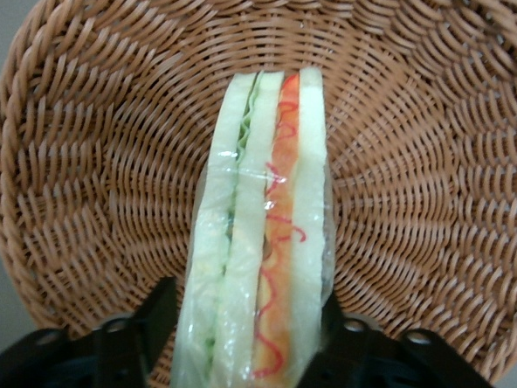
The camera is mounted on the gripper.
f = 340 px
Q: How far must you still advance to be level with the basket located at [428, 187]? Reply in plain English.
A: In the pointing direction, the distance still to close between the jaws and the basket located at [428, 187] is 41mm.
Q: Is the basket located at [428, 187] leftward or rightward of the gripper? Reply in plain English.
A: To bring the tool in line with the basket located at [428, 187], nudge it right.
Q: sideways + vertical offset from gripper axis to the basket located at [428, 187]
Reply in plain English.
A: To line the gripper up with the basket located at [428, 187] in its own frame, it should move 103mm right and 43mm up.
